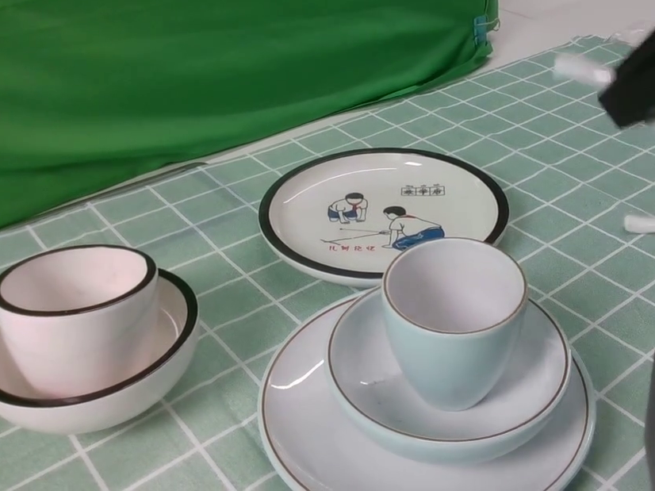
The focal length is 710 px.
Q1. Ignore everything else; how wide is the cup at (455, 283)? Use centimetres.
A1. To grasp the cup at (455, 283), the gripper must open about 6.6 centimeters.

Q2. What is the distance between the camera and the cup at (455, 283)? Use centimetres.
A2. The cup at (455, 283) lies at roughly 38.7 centimeters from the camera.

